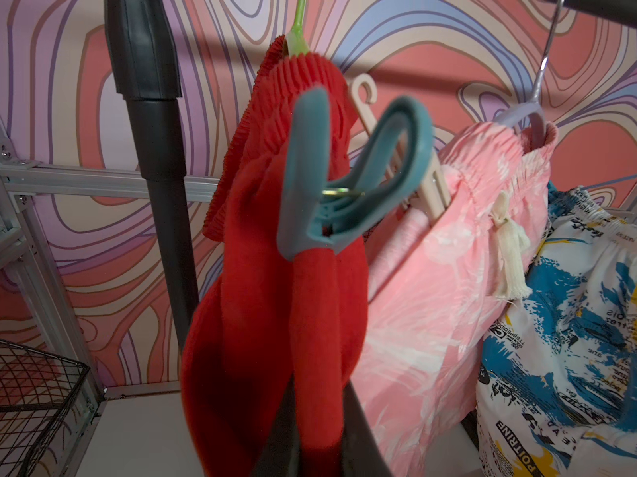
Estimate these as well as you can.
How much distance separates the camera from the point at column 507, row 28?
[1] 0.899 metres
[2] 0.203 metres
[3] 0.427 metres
3
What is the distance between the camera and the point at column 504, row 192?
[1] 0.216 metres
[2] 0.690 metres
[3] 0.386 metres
1
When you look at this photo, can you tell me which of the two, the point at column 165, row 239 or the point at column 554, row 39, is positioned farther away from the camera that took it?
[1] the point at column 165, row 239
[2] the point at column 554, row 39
2
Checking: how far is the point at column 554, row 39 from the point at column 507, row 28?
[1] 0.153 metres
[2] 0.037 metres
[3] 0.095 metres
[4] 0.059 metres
3
